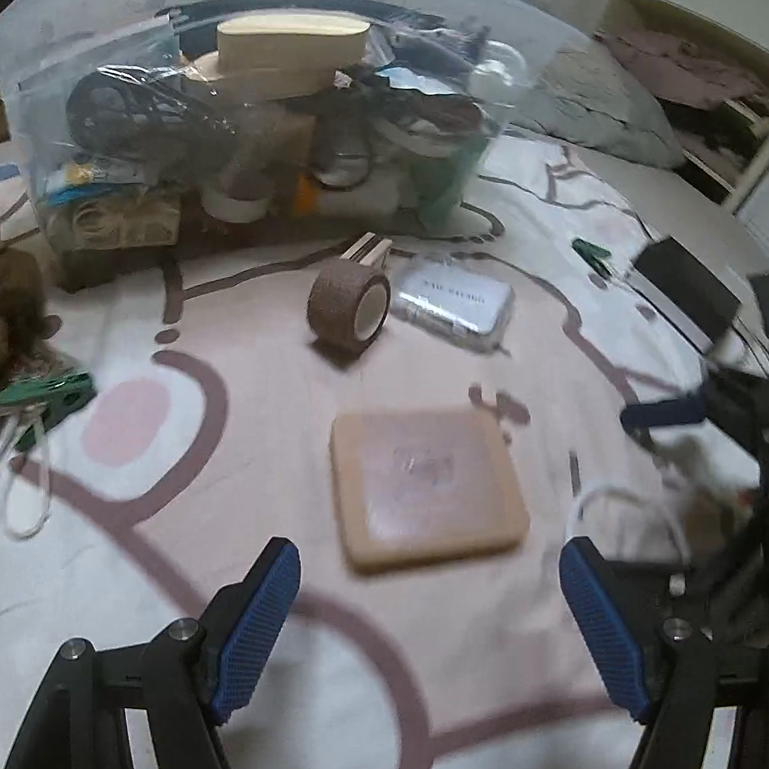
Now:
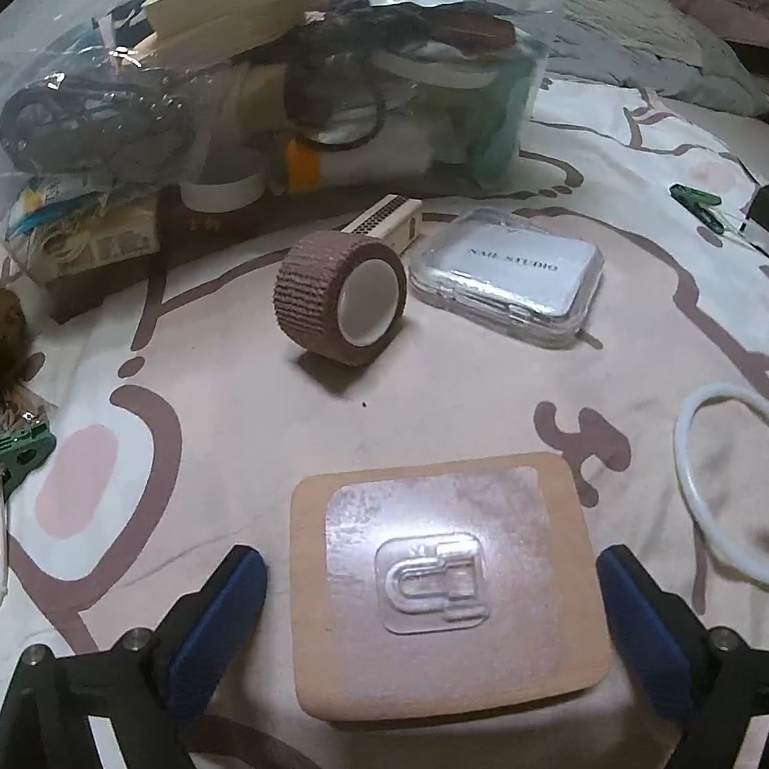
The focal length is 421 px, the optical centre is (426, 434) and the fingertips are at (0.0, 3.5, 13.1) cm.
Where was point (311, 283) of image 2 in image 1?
[342, 294]
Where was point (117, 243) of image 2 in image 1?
[144, 230]
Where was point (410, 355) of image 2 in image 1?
[388, 349]
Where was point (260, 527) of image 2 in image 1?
[299, 452]
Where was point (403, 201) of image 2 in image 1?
[380, 239]
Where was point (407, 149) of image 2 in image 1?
[381, 194]
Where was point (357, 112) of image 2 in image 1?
[351, 161]
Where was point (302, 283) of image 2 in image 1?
[335, 293]
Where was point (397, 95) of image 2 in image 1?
[383, 152]
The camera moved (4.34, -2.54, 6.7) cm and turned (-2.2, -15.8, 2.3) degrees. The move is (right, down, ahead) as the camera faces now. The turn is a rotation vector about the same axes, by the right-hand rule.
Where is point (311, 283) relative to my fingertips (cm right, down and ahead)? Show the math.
Match in image 1: (342, 294)
Lens distortion: small
Without the rotation = (342, 294) rotated by (2.2, 15.8, -2.3) degrees = (453, 280)
Shift in x = 453 - 311 = 142 px
Pixels from centre = 453 - 426 = 27 px
Depth = (focal length * move right - pixels from centre * move ahead) / shift = (421 * 4.34 - 27 * 6.7) / 142 = (1827.14 - 180.9) / 142 = 1646.24 / 142 = 11.6 cm
Right of the camera ~ -3.4 cm
Down from the camera ~ -4.5 cm
Offset = (right, down, depth) - fingertips = (-3.4, -4.5, 11.6) - (0.0, 3.5, 13.1) = (-3.4, -8.0, -1.5) cm
Between the fingers? no
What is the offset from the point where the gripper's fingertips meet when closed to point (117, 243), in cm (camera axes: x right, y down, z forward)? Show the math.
Match in image 1: (144, 230)
Lens distortion: too large to triangulate
Estimated depth ~ 16.0 cm
Right of the camera ~ -16.3 cm
Down from the camera ~ -10.1 cm
Offset = (right, down, depth) - fingertips = (-16.3, -10.1, 16.0) - (0.0, 3.5, 13.1) = (-16.3, -13.6, 2.9) cm
Between the fingers? no
